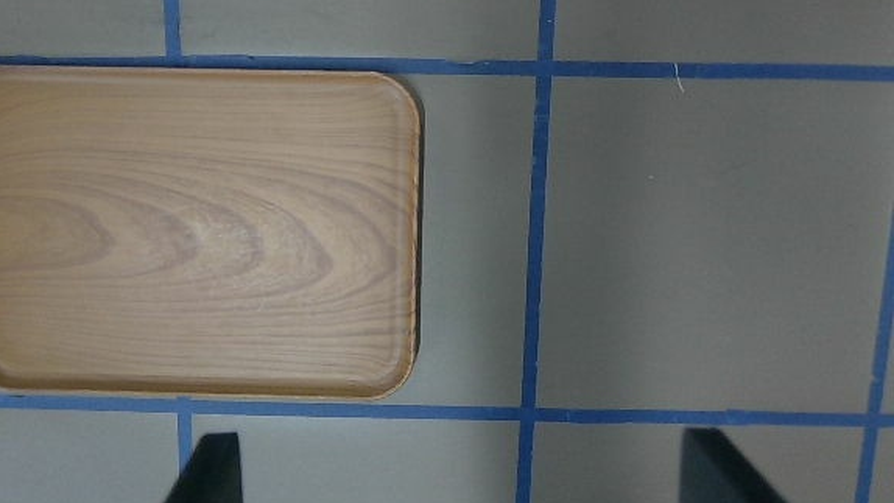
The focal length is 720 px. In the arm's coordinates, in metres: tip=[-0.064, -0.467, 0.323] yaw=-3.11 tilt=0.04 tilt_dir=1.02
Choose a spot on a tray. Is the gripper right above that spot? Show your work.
Tray: at (189, 232)
Where the gripper would land: (430, 205)
Error right in the picture ≈ -0.164 m
Error up in the picture ≈ -0.018 m
Picture right, in the arm's axes = (cos(yaw), sin(yaw)) = (cos(-3.11), sin(-3.11)) = (-1.000, -0.032)
Picture up, in the arm's axes = (-sin(yaw), cos(yaw)) = (0.032, -1.000)
Move = error right × picture right + error up × picture up = -0.164 × (-1.000, -0.032) + (-0.018) × (0.032, -1.000) = (0.163, 0.023) m
Goal = tip + move = (-0.064, -0.467) + (0.163, 0.023) = (0.099, -0.444) m
Length of the move = √(0.163² + 0.023²) = 0.165 m
Lined up (within 0.02 m)? 0.165 ≥ 0.02, so no
